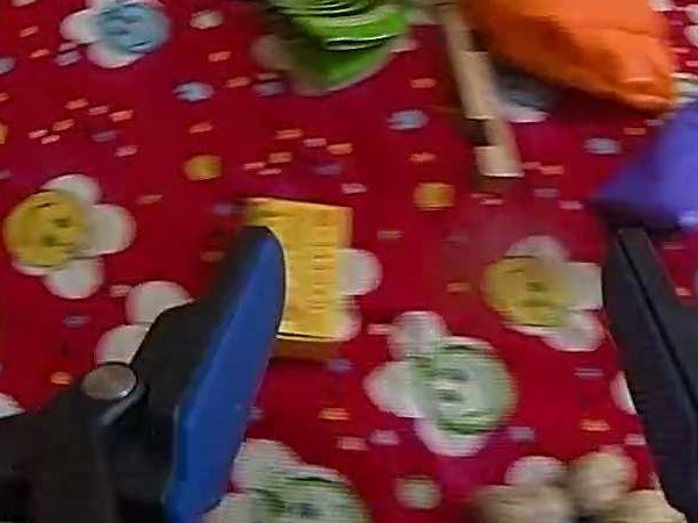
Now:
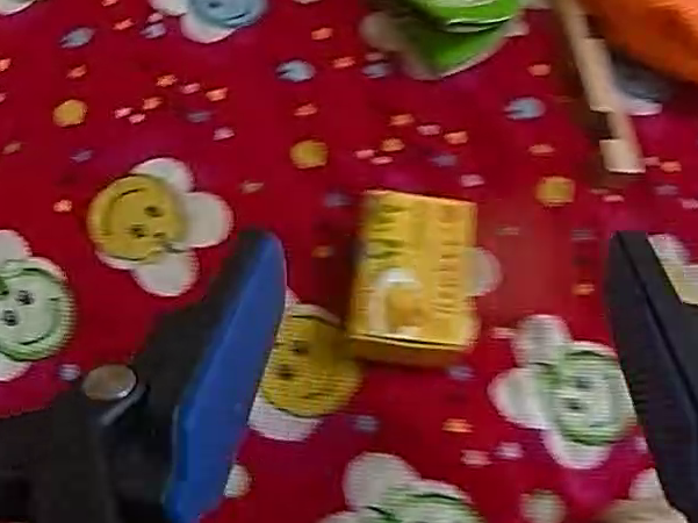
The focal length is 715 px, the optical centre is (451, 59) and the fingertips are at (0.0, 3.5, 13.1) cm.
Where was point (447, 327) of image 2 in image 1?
[321, 322]
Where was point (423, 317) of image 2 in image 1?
[298, 313]
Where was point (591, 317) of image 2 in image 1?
[466, 314]
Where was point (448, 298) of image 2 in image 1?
[322, 295]
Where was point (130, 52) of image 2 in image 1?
[45, 79]
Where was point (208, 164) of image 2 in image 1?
[112, 179]
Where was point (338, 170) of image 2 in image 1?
[228, 181]
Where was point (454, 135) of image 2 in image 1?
[339, 146]
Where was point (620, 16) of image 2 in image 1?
[503, 29]
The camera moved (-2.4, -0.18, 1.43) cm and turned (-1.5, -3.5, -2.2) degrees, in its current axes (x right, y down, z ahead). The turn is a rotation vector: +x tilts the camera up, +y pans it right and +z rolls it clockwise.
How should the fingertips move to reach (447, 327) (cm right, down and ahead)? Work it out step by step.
Same point in image 1: (321, 322)
Lens distortion: too large to triangulate
Depth ≈ 15.5 cm
Right of the camera ≈ -0.1 cm
Down from the camera ≈ 6.1 cm
From the fingertips = (right, down, depth) - fingertips = (-0.1, 6.1, 15.5) - (0.0, 3.5, 13.1) = (-0.1, 2.6, 2.4) cm
Between the fingers? no
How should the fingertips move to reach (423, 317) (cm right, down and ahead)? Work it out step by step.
Same point in image 1: (298, 313)
Lens distortion: too large to triangulate
Depth ≈ 15.5 cm
Right of the camera ≈ -0.6 cm
Down from the camera ≈ 5.9 cm
From the fingertips = (right, down, depth) - fingertips = (-0.6, 5.9, 15.5) - (0.0, 3.5, 13.1) = (-0.6, 2.4, 2.4) cm
Between the fingers? no
